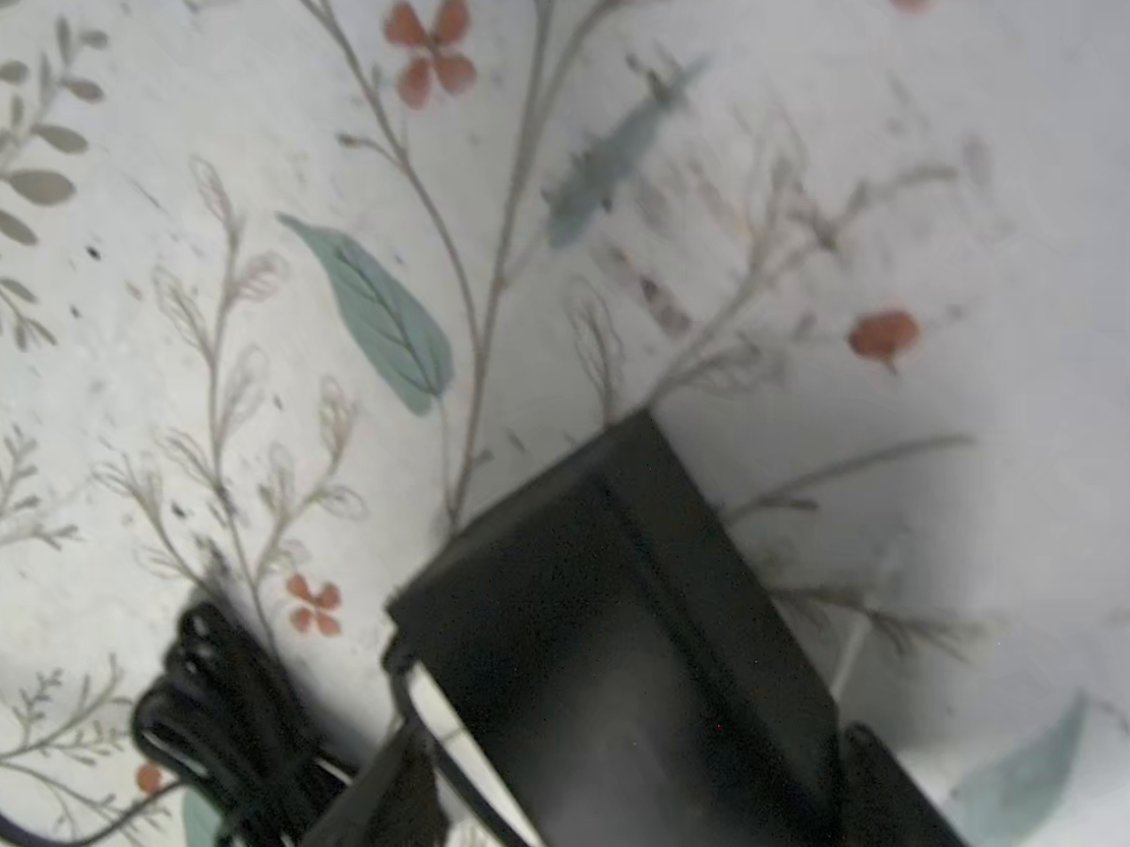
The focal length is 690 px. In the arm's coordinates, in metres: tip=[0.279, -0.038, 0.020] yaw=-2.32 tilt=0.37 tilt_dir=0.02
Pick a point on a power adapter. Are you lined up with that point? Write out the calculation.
Power adapter: at (621, 704)
Going straight down, the gripper lands at: (626, 761)
Error right in the picture ≈ 0.003 m
Error up in the picture ≈ 0.018 m
Picture right, in the arm's axes = (cos(yaw), sin(yaw)) = (cos(-2.32), sin(-2.32)) = (-0.681, -0.732)
Picture up, in the arm's axes = (-sin(yaw), cos(yaw)) = (0.732, -0.681)
Move = error right × picture right + error up × picture up = 0.003 × (-0.681, -0.732) + 0.018 × (0.732, -0.681) = (0.011, -0.014) m
New position = tip + move = (0.279, -0.038) + (0.011, -0.014) = (0.290, -0.052) m
Length of the move = √(0.011² + (-0.014)²) = 0.018 m
Lined up (within 0.02 m)? 0.018 < 0.02, so yes
